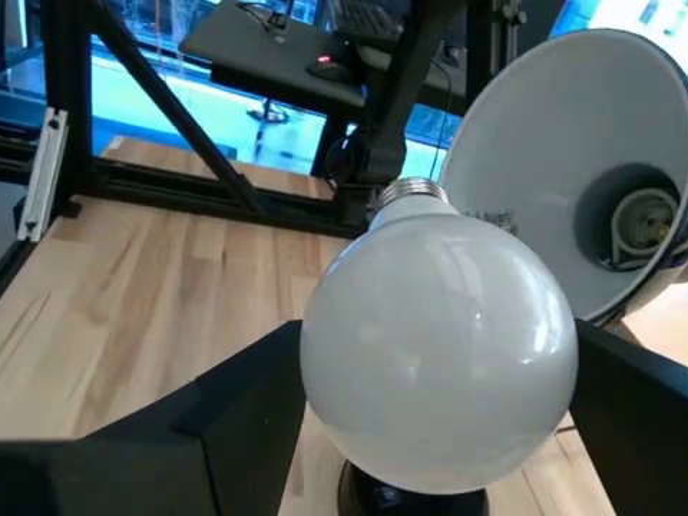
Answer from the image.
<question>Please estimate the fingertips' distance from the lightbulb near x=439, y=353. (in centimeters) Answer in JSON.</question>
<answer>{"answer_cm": 3.0}</answer>
